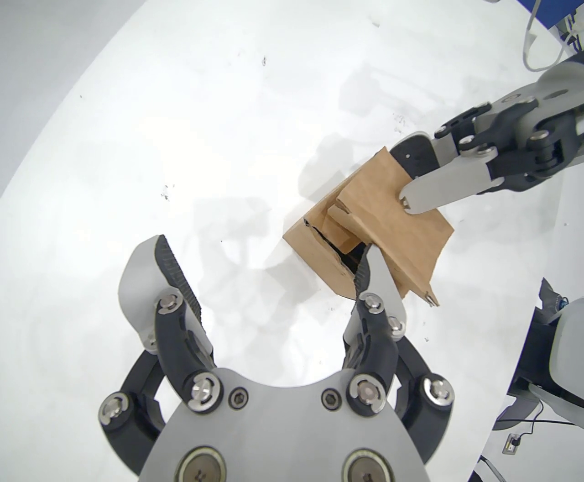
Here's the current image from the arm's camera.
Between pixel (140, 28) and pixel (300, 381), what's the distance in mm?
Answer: ~395 mm
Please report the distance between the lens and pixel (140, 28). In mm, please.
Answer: ~207 mm
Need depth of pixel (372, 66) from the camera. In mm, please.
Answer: ~248 mm
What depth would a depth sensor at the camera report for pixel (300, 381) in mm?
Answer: ~207 mm
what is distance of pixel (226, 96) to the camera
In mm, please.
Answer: ~217 mm
